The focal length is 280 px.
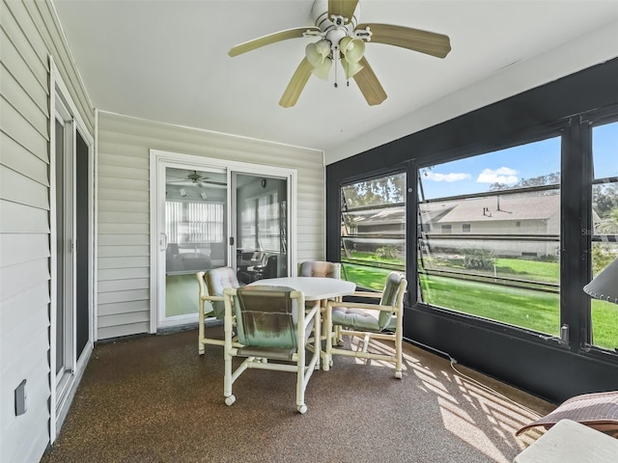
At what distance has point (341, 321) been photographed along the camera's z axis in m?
2.75

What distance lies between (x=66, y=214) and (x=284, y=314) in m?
2.02

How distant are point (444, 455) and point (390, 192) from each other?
2831 mm

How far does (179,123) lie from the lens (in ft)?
12.0

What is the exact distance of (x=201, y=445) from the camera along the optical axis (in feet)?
5.57

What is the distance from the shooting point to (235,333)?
348 centimetres

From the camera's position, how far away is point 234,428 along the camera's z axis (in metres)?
1.84

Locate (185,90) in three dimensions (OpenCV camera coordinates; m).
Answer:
(-1.23, -1.41, 2.80)

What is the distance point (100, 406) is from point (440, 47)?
11.0 feet

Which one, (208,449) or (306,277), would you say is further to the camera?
(306,277)

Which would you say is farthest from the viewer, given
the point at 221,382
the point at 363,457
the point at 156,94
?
the point at 156,94

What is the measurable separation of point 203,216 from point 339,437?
3.13 m

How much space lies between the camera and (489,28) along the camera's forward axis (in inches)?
76.5

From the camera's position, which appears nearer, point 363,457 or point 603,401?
point 603,401

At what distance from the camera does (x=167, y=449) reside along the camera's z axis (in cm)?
166

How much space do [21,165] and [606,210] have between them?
3480mm

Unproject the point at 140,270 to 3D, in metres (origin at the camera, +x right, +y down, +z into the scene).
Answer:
(-2.08, 0.48, 3.48)

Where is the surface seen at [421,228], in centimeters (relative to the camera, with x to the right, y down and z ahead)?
(131, -4, 329)

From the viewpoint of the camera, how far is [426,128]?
3.18 m

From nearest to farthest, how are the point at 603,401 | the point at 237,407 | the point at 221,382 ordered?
the point at 603,401, the point at 237,407, the point at 221,382

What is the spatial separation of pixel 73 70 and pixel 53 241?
158cm

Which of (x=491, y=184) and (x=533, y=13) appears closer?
(x=533, y=13)

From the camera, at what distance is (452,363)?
2.80 m
